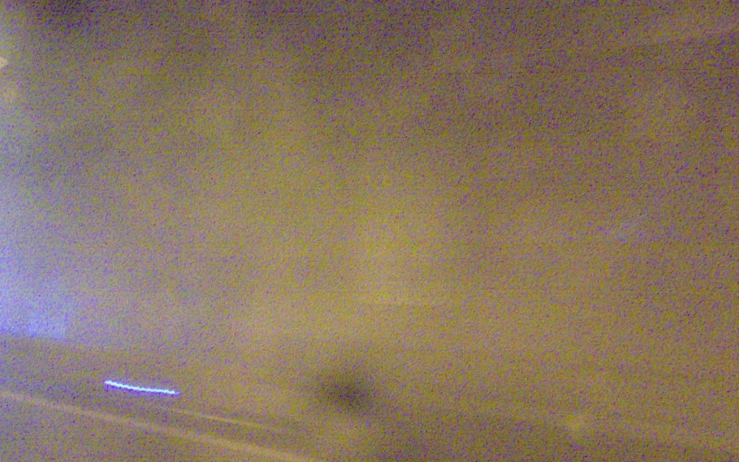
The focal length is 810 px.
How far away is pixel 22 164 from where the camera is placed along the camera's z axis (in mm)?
9536

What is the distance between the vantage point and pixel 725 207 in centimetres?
568

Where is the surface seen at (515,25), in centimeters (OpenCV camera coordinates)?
(104, -148, 628)

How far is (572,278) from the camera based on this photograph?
242 inches

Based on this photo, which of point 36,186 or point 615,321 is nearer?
point 615,321

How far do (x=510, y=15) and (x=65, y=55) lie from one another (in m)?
5.20

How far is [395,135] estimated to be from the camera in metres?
6.91

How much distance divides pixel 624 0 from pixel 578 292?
1972mm

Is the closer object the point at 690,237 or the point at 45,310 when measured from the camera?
the point at 690,237

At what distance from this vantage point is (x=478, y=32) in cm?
642

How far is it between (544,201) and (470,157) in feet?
2.20

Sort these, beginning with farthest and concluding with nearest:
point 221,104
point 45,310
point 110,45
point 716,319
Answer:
point 45,310, point 110,45, point 221,104, point 716,319

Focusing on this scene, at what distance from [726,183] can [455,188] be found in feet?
6.00

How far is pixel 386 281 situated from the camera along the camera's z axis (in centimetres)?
690

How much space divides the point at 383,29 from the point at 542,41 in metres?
1.32

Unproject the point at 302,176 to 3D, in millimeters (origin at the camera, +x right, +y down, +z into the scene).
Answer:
(-614, -481, 7373)

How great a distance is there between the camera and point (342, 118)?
23.4 feet

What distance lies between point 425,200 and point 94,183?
412cm

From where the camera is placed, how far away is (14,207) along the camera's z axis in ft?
32.1

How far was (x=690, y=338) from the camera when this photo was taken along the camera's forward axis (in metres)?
5.72

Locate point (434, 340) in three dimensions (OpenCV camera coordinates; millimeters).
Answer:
(482, 838, 6633)

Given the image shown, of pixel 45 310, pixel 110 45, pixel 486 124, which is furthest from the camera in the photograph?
pixel 45 310
